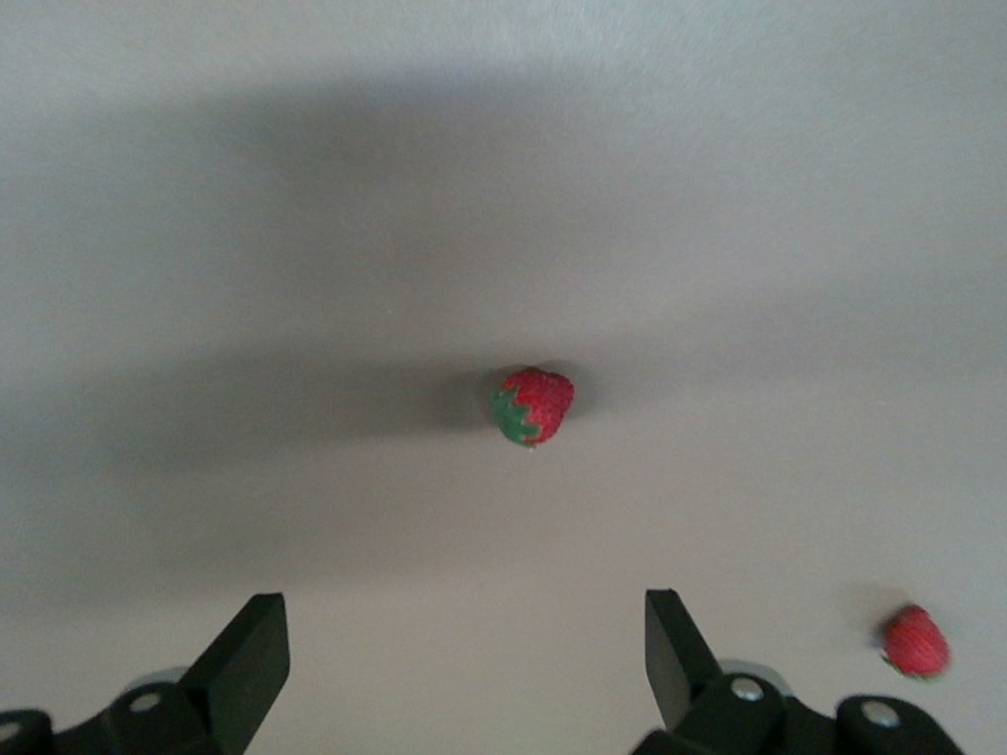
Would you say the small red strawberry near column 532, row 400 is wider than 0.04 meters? nope
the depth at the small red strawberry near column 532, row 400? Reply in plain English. Looking through the camera, the small red strawberry near column 532, row 400 is about 25.6 centimeters away.
